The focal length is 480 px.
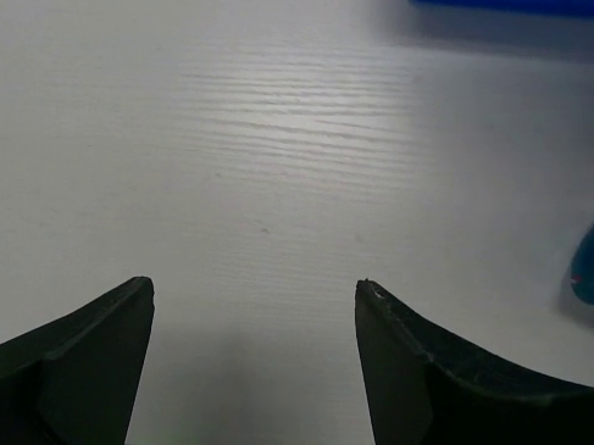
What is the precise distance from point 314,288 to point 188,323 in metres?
0.08

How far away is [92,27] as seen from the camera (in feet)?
0.89

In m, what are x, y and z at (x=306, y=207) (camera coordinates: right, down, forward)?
(0.005, -0.008, 0.276)

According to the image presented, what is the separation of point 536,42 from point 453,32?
4.7 centimetres

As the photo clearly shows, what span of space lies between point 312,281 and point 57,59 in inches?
7.69

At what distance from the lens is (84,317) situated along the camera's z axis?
0.10m

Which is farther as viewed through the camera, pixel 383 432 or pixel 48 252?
pixel 48 252

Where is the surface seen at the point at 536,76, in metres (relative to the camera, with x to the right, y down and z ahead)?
(0.135, -0.083, 0.280)

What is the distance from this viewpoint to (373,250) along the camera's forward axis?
0.909 ft

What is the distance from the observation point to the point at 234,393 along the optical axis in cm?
27.5

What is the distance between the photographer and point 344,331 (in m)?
0.28

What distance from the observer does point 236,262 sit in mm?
274

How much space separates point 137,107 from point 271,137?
7.9 cm

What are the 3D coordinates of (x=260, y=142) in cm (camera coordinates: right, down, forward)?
(-2.1, -4.6, 27.4)

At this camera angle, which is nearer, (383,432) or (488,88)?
(383,432)

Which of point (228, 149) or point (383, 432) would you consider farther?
point (228, 149)

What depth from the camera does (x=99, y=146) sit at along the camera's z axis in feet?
0.89

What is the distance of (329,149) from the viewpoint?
0.28 m

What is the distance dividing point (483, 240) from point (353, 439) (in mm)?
137

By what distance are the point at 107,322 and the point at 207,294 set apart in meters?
0.17

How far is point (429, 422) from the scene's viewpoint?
3.08 inches
